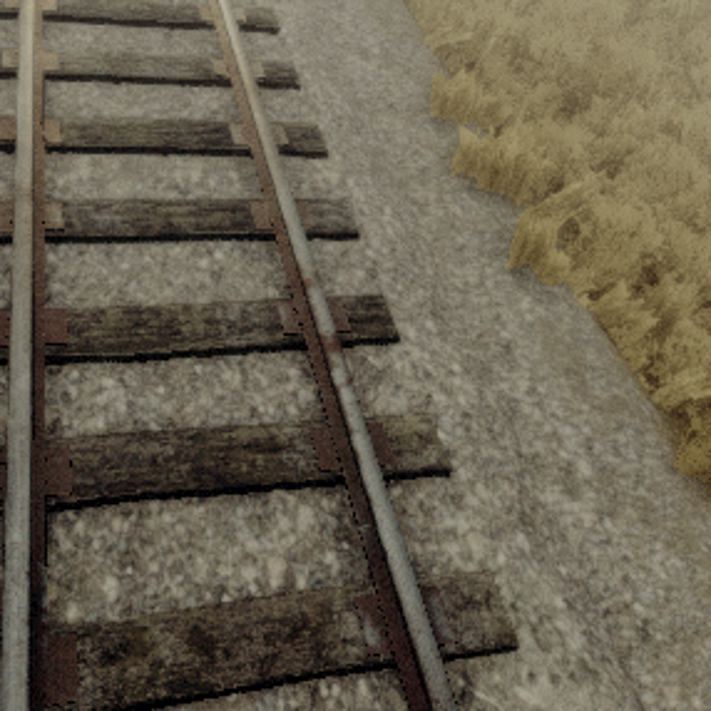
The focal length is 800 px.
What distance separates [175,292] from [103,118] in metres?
1.87

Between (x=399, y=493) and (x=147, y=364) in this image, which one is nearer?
(x=399, y=493)

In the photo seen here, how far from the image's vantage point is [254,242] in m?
5.22

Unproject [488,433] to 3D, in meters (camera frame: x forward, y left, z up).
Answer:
(4.35, -0.73, -0.45)

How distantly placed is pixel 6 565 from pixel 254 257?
263 cm

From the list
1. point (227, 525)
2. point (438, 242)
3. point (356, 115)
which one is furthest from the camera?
point (356, 115)

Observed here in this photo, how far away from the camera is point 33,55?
604cm

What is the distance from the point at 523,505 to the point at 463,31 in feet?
21.3

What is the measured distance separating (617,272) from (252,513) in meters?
3.68

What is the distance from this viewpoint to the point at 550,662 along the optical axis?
3314mm

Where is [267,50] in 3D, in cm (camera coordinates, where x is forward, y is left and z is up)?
(722, 74, 249)

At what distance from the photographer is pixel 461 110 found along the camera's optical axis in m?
7.16

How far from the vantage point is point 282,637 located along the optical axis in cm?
316

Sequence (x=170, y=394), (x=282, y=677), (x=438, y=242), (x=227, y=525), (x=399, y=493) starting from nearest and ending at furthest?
(x=282, y=677), (x=227, y=525), (x=399, y=493), (x=170, y=394), (x=438, y=242)

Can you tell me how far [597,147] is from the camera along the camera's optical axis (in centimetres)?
805

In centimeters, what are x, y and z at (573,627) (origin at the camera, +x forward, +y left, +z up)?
(352, -101, -126)

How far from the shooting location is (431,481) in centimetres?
398

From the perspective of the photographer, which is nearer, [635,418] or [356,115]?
[635,418]

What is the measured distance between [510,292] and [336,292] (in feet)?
4.21

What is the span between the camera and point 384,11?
870 centimetres

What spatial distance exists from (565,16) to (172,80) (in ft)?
16.6

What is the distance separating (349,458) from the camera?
12.8ft
